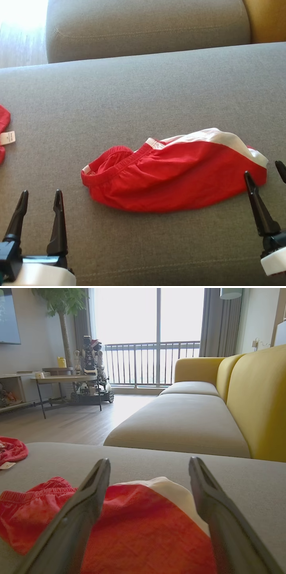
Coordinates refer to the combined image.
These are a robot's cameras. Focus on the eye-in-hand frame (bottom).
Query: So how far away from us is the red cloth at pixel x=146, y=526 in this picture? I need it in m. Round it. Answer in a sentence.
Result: The red cloth at pixel x=146, y=526 lies at roughly 0.2 m from the camera.
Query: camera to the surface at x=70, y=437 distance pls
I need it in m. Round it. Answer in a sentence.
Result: Seen from the camera, the surface at x=70, y=437 lies at a depth of 1.8 m.
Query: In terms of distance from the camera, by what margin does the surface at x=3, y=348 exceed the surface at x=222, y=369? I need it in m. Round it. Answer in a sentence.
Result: Relative to the camera, the surface at x=3, y=348 is deeper than the surface at x=222, y=369 by 0.5 m.
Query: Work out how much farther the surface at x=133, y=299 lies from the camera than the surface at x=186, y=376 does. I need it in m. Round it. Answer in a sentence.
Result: The extra depth of the surface at x=133, y=299 over the surface at x=186, y=376 is 1.0 m.
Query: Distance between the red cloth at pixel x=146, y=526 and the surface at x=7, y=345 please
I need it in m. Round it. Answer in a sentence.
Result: The distance from the red cloth at pixel x=146, y=526 to the surface at x=7, y=345 is 3.3 m.
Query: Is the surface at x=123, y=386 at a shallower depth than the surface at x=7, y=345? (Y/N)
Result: N
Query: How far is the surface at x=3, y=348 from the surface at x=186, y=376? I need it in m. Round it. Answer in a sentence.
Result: The actual distance between the surface at x=3, y=348 and the surface at x=186, y=376 is close to 2.5 m.
